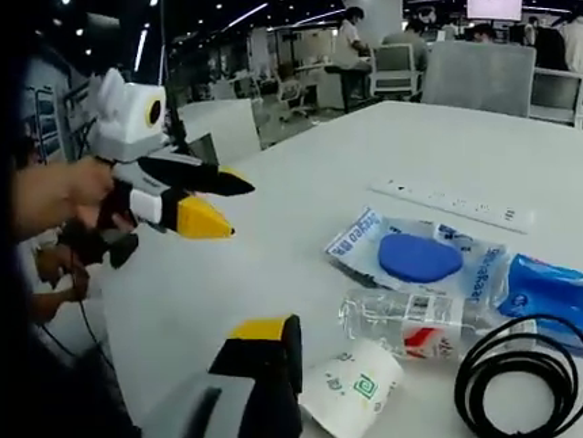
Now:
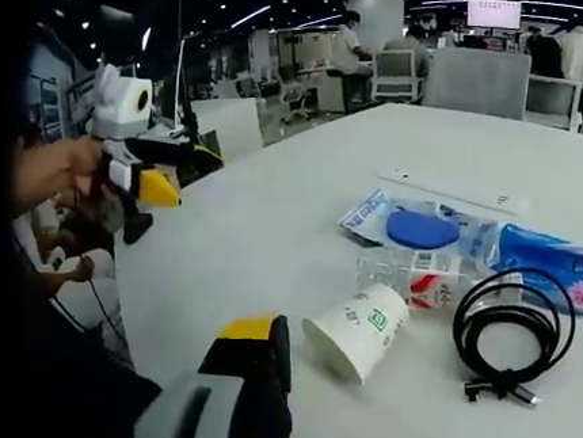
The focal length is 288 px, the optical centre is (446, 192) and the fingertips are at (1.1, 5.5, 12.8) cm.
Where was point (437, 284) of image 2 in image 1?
[435, 338]
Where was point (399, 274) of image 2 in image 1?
[390, 324]
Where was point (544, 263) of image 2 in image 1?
[559, 301]
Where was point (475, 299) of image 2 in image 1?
[480, 352]
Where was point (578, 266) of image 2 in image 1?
out of view
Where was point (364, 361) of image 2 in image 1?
[351, 432]
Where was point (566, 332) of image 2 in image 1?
out of view
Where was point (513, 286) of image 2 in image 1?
[525, 337]
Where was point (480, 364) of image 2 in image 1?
[486, 426]
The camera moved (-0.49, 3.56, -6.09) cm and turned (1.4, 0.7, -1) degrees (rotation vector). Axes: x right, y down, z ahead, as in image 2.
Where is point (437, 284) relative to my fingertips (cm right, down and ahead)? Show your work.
Same point in image 1: (435, 338)
Lens distortion: too large to triangulate
Estimated depth ~ 27.4 cm
Right of the camera ~ -0.9 cm
Down from the camera ~ 9.0 cm
From the fingertips = (right, down, depth) - fingertips = (-0.9, 9.0, 27.4) - (1.1, 5.5, 12.8) = (-2.0, 3.5, 14.6) cm
Would the fingertips close on that exact spot? no
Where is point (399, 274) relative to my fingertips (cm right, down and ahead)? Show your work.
Same point in image 1: (390, 324)
Lens distortion: too large to triangulate
Estimated depth ~ 28.3 cm
Right of the camera ~ -4.8 cm
Down from the camera ~ 8.4 cm
From the fingertips = (right, down, depth) - fingertips = (-4.8, 8.4, 28.3) - (1.1, 5.5, 12.8) = (-5.9, 2.9, 15.5) cm
Would the fingertips close on that exact spot? no
